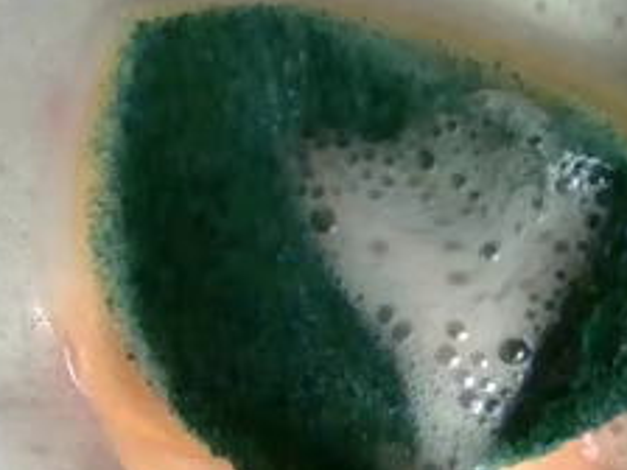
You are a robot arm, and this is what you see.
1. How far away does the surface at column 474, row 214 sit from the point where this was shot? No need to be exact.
Close to 9 centimetres.
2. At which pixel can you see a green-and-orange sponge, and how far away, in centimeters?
column 418, row 283, 9 centimetres
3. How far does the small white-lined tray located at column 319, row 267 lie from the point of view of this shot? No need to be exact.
I don't see any small white-lined tray in this image.
